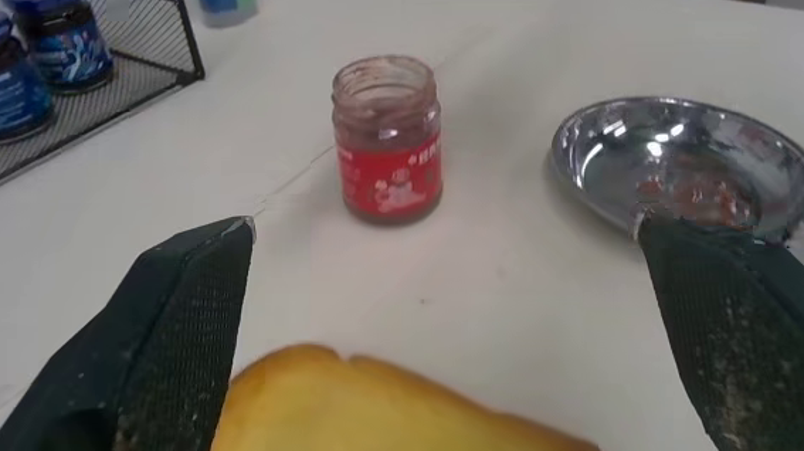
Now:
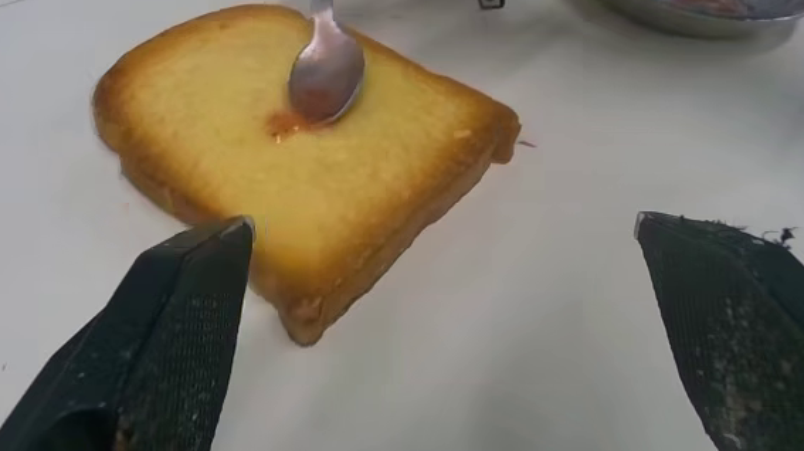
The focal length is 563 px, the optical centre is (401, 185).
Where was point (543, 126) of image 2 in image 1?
[616, 428]
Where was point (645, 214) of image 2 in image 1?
on the gripper
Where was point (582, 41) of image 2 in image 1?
[613, 287]
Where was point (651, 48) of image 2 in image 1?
hidden
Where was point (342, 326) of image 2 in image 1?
out of view
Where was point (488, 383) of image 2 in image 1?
out of view
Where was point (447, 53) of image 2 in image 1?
[487, 342]
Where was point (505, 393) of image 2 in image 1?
out of view
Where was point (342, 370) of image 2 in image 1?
out of view
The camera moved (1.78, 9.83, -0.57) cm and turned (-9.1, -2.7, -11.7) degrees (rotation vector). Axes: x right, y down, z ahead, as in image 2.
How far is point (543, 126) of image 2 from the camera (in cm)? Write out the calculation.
Same point in image 1: (616, 428)
Lens distortion: small
Corrected for the turn = (616, 428) rotated by (9.1, 2.7, 11.7) degrees = (590, 370)
Disparity in y = 370 - 126 = 244 px
Pixels from centre = 370 - 185 = 185 px
Depth = (focal length * move down - pixels from centre * move ahead) / disparity = (563 * 9.83 - 185 * (-0.57)) / 244 = (5534.29 - (-105.45)) / 244 = 5639.74 / 244 = 23.1 cm
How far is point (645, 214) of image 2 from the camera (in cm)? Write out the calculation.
Same point in image 1: it moves with the camera, so can't triangulate
Estimated depth ≈ 10.3 cm
